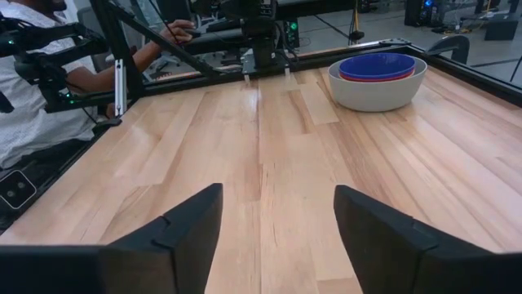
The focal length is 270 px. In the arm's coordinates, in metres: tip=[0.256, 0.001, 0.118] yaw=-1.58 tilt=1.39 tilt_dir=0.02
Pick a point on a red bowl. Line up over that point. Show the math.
Red bowl: pixel (406, 74)
Where the gripper would land: below the image
Offset right in the image ≈ 0.211 m
Offset up in the image ≈ 0.334 m
Image right, in the arm's axes = (cos(yaw), sin(yaw)) = (cos(-1.58), sin(-1.58)) = (-0.009, -1.000)
Image up, in the arm's axes = (-sin(yaw), cos(yaw)) = (1.000, -0.009)
Move = offset right × image right + offset up × image up = 0.211 × (-0.009, -1.000) + 0.334 × (1.000, -0.009) = (0.332, -0.214) m
Target = tip + move = (0.256, 0.001) + (0.332, -0.214) = (0.588, -0.213) m
Distance to move = √(0.332² + (-0.214)²) = 0.395 m
Lined up to begin with (within 0.02 m)? 0.395 ≥ 0.02, so no
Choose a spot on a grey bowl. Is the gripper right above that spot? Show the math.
Grey bowl: pixel (379, 96)
Where the gripper would land: below the image
Offset right in the image ≈ 0.165 m
Offset up in the image ≈ 0.320 m
Image right, in the arm's axes = (cos(yaw), sin(yaw)) = (cos(-1.58), sin(-1.58)) = (-0.009, -1.000)
Image up, in the arm's axes = (-sin(yaw), cos(yaw)) = (1.000, -0.009)
Move = offset right × image right + offset up × image up = 0.165 × (-0.009, -1.000) + 0.320 × (1.000, -0.009) = (0.319, -0.168) m
Target = tip + move = (0.256, 0.001) + (0.319, -0.168) = (0.575, -0.167) m
Distance to move = √(0.319² + (-0.168)²) = 0.361 m
Lined up (within 0.02 m)? 0.361 ≥ 0.02, so no
